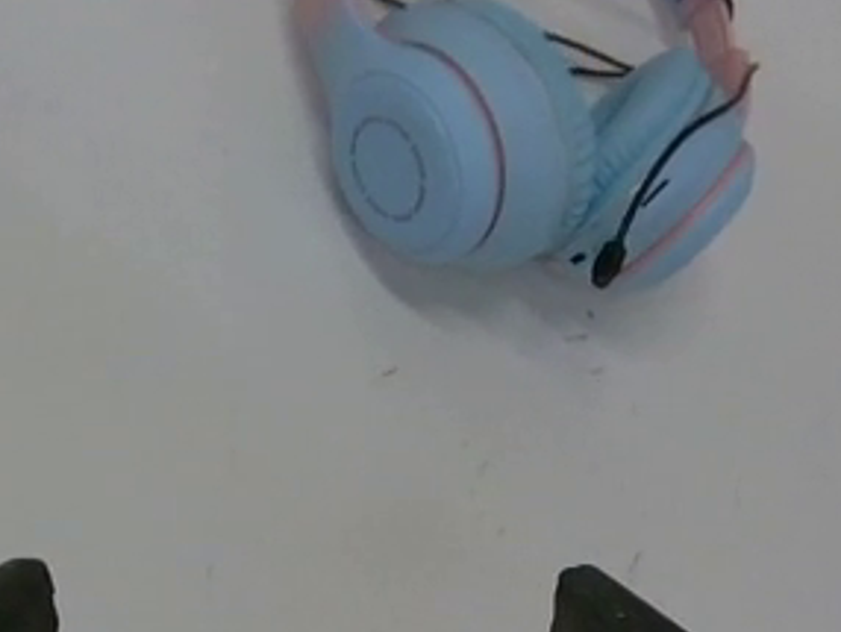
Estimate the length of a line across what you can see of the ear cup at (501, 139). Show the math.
True size ≈ 8.0 cm
Endpoints: (466, 1), (532, 257)
Size in pixels = √((532 - 466)² + (257 - 1)²) = 264 px
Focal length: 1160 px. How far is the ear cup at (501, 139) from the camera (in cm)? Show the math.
Depth = focal length · true size / size in pixels = 1160 · 8.0 / 264 = 35.2 cm
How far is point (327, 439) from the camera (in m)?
0.377
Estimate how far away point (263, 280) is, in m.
0.377
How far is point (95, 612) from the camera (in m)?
0.336
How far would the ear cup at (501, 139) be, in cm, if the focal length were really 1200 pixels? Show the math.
Depth = focal length · true size / size in pixels = 1200 · 8.0 / 264 = 36.4 cm
